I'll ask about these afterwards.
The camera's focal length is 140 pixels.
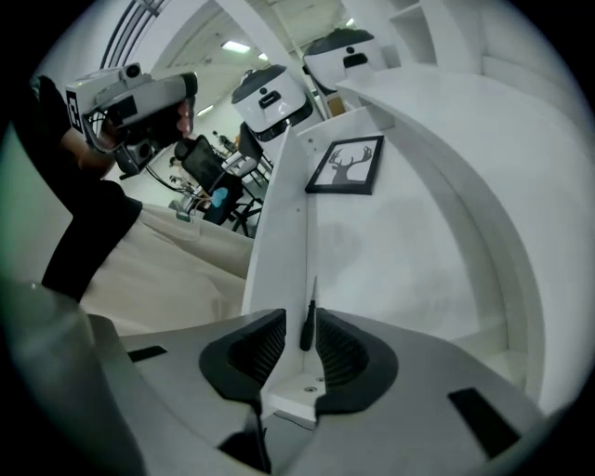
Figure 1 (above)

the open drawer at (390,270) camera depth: 17.9 cm
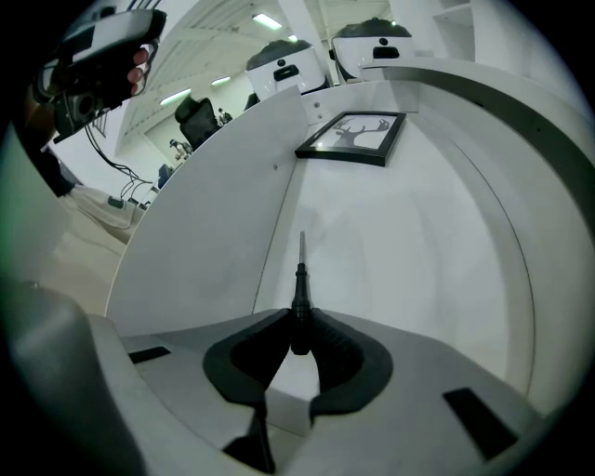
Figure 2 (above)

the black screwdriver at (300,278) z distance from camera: 12.2 cm
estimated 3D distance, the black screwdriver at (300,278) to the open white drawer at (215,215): 8.8 cm
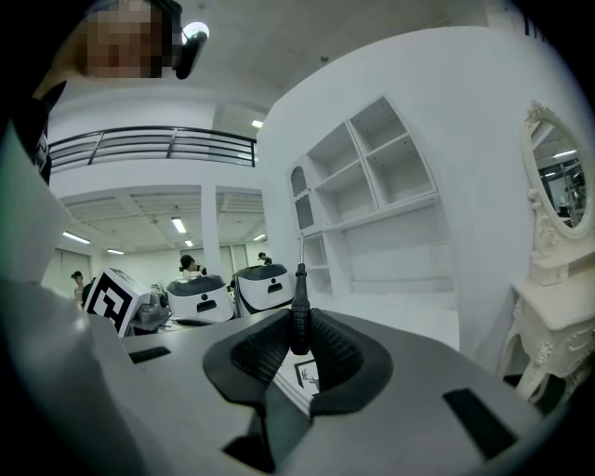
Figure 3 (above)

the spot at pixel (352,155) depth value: 104.8 cm
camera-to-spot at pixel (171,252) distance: 431.8 cm
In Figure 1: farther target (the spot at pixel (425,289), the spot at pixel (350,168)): the spot at pixel (350,168)
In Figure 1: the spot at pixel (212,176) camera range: 114.6 cm
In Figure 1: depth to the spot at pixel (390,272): 17.7 cm
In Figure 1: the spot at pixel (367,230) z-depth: 22.2 cm
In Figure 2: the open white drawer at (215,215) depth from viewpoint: 9.7 cm
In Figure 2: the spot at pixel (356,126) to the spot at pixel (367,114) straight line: 8.3 cm
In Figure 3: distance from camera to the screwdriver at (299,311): 10.3 cm
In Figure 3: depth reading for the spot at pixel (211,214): 208.1 cm
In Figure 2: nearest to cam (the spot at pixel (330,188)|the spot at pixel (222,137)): the spot at pixel (222,137)
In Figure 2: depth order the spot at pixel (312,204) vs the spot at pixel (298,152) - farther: the spot at pixel (298,152)
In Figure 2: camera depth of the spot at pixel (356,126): 23.4 cm
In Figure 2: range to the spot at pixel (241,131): 11.6 cm
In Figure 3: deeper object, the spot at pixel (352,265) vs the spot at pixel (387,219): the spot at pixel (352,265)
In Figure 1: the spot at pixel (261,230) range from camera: 16.5 cm
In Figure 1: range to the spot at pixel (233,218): 138.6 cm
